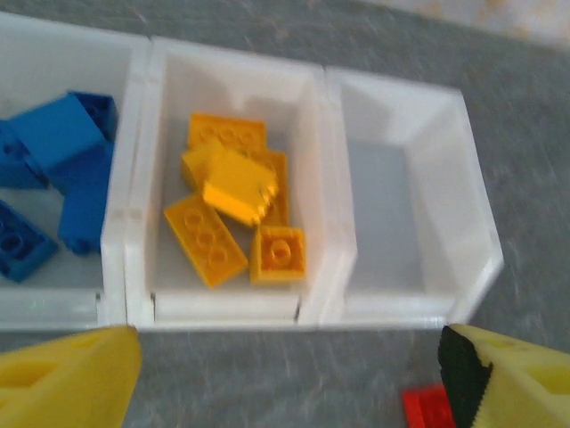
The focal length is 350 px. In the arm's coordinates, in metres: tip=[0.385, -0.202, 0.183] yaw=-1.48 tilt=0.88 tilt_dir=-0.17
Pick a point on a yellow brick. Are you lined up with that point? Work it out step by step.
Yellow brick: at (205, 238)
Where the gripper would land if lowered straight down: (216, 353)
Offset right in the image ~ -0.015 m
Offset up in the image ~ 0.076 m
Image right, in the arm's axes = (cos(yaw), sin(yaw)) = (cos(-1.48), sin(-1.48)) = (0.091, -0.996)
Image up, in the arm's axes = (-sin(yaw), cos(yaw)) = (0.996, 0.091)
Move = offset right * image right + offset up * image up = -0.015 * (0.091, -0.996) + 0.076 * (0.996, 0.091) = (0.074, 0.022) m
Target = tip + move = (0.385, -0.202) + (0.074, 0.022) = (0.459, -0.180) m
Length of the move = sqrt(0.074**2 + 0.022**2) = 0.077 m
Lined up (within 0.02 m)? 0.077 >= 0.02, so no
